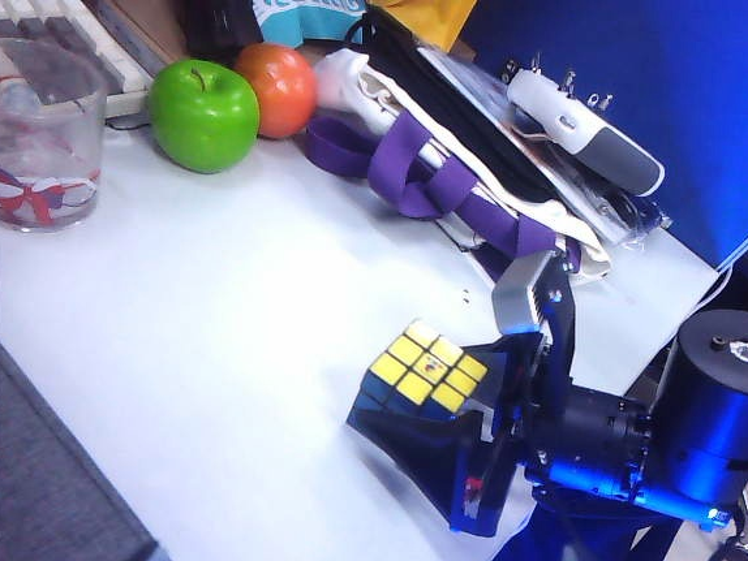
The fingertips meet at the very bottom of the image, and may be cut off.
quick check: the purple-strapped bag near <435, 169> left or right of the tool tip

Right, judging by the image.

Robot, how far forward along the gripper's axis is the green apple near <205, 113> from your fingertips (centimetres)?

Roughly 38.0 centimetres ahead of the tips.

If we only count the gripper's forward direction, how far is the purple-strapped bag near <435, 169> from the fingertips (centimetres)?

The purple-strapped bag near <435, 169> is 44.0 centimetres ahead.

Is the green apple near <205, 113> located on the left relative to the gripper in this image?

yes

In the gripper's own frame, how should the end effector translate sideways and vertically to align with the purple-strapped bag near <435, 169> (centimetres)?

It's 1.8 centimetres right and 5.8 centimetres down in the gripper's frame.

